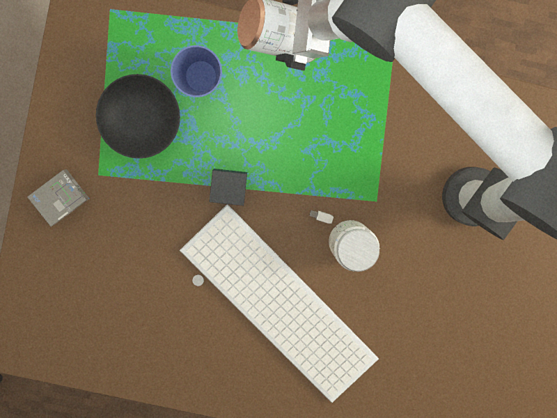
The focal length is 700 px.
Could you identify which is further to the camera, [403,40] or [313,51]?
[313,51]

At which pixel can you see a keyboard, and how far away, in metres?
(278, 303), 1.381 metres

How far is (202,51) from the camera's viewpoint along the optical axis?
4.097 feet

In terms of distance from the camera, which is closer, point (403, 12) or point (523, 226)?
point (403, 12)

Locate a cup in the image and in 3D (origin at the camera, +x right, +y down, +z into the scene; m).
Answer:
(196, 71), at (-0.156, -0.263, 1.335)

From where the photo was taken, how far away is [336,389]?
1.41 meters

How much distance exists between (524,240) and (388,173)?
30.6 cm

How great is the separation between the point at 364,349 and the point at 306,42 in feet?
2.31

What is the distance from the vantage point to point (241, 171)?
1356 millimetres

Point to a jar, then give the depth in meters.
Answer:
[354, 246], 1.270 meters

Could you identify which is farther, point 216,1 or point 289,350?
point 216,1

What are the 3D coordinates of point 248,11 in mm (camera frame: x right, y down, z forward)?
(-42, -278, 984)

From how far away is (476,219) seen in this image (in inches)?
46.99

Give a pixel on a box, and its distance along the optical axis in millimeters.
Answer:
(228,187), 1305 millimeters

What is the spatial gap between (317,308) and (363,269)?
0.16 meters

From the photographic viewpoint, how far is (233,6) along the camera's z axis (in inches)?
76.62

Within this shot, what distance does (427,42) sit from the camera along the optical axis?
0.77 m

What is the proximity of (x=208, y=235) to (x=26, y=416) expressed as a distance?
1.07 m

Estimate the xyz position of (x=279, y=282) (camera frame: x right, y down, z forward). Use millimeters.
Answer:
(2, 144, 1373)

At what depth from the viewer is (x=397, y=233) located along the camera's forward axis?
1.39 metres

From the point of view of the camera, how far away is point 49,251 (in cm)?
136.7
